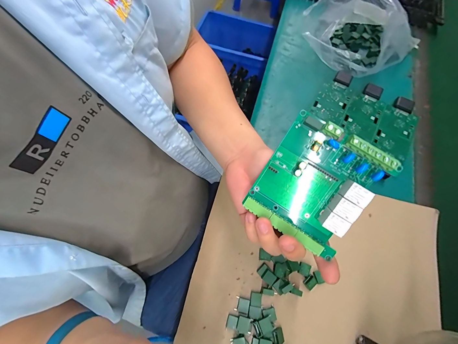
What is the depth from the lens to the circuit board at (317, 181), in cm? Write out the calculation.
Edges: (353, 133), (286, 234)
Physical size across the view ≈ 12.2 cm
Size in the image = √((353 − 286)² + (234 − 133)²) = 121 px
Focal length ≈ 220 px
Distance = focal length × physical size ÷ size in the image = 220 × 12.2 ÷ 121 = 22.2 cm
